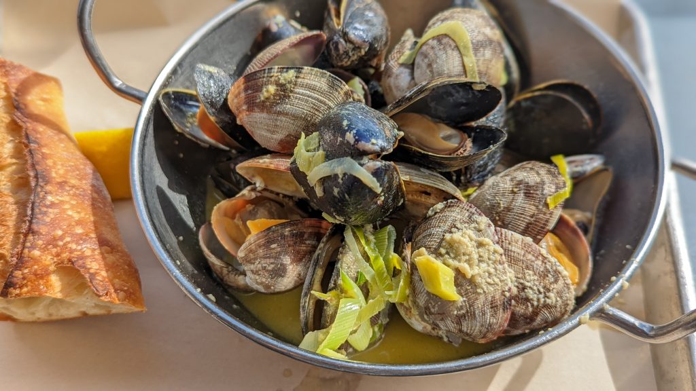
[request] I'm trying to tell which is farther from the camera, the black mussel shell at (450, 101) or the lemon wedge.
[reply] the lemon wedge
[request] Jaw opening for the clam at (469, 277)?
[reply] roughly 4.4 centimetres
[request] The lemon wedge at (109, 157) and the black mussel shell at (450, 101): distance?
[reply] roughly 14.3 centimetres
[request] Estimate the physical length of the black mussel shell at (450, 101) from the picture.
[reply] roughly 4.2 centimetres
